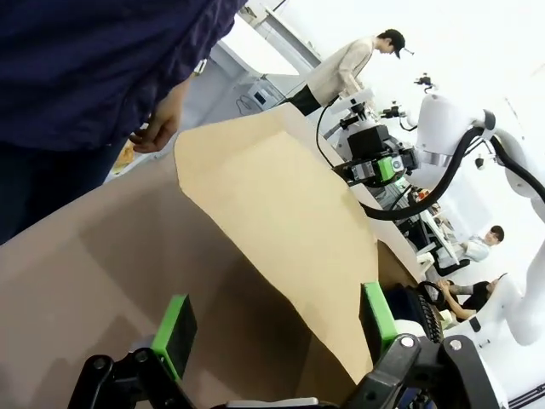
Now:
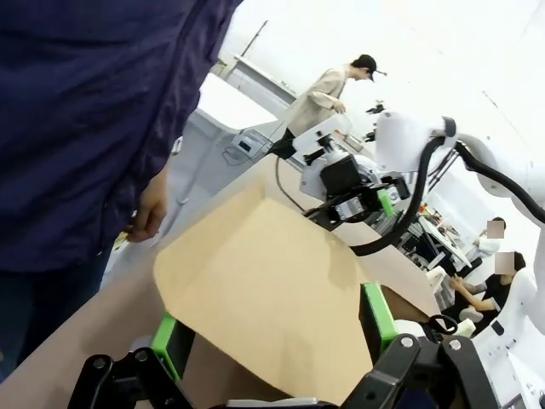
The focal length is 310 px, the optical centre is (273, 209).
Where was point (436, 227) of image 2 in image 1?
[433, 216]
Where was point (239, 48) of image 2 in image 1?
[273, 3]
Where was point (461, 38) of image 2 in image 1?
[496, 42]
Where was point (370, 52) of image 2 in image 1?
[403, 33]
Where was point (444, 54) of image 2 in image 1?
[475, 52]
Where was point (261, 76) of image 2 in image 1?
[290, 33]
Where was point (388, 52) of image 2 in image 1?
[421, 37]
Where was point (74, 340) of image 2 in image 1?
[68, 229]
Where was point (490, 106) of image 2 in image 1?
[510, 114]
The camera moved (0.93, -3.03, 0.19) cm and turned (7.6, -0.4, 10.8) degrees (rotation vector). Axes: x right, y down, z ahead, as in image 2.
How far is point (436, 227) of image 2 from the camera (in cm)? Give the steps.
Same point in image 1: (433, 216)
Lens distortion: too large to triangulate
Depth by eye ~ 229.7 cm
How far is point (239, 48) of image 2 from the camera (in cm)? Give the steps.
Same point in image 1: (273, 3)
Lens distortion: too large to triangulate
Depth by eye ~ 375.4 cm
